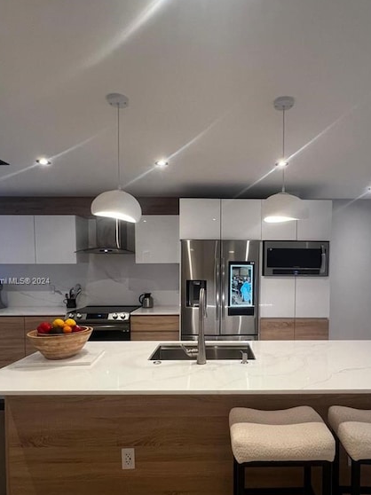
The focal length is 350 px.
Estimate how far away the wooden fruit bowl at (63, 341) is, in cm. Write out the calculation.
Edges: (26, 336), (91, 332)
Actual size ≈ 37.4 cm
Apparent size = sqrt((91 - 26)^2 + (336 - 332)^2) = 65 px
Depth = focal length * actual size / apparent size = 350 * 37.4 / 65 = 201.4 cm
